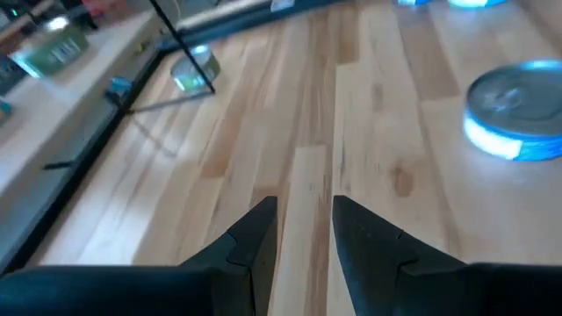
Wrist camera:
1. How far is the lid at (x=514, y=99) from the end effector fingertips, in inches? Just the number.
8.9
